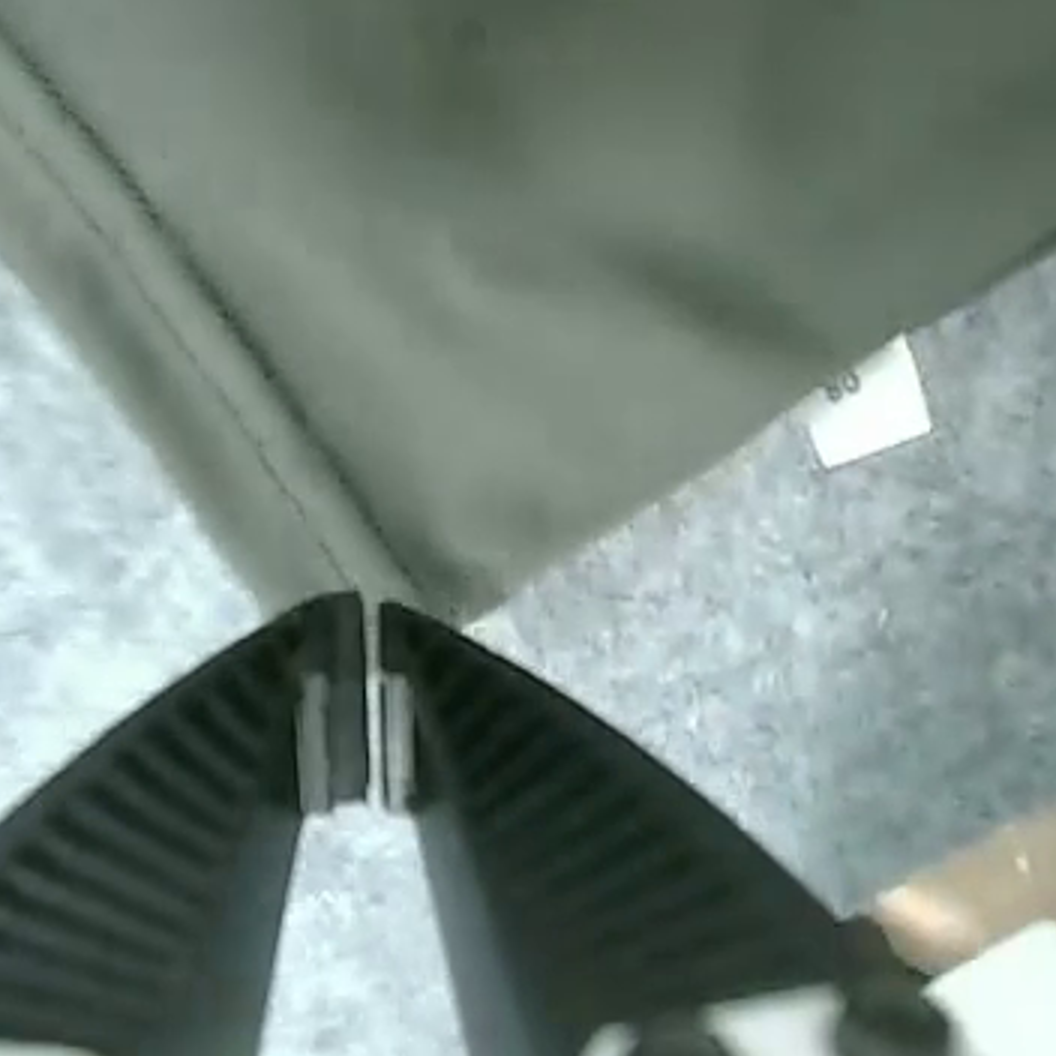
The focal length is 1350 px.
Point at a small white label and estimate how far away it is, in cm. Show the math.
Pixel: (871, 400)
Endpoints: (804, 427), (922, 383)
Span in pixels = √((922 − 804)² + (427 − 383)²) = 126 px
True span ≈ 1.7 cm
Distance = focal length × true span ÷ span in pixels = 1350 × 1.7 ÷ 126 = 18.2 cm
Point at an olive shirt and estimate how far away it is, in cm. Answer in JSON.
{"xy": [544, 70], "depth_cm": 16.1}
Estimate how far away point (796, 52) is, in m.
0.16
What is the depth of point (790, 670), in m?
0.21
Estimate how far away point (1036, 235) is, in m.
0.18
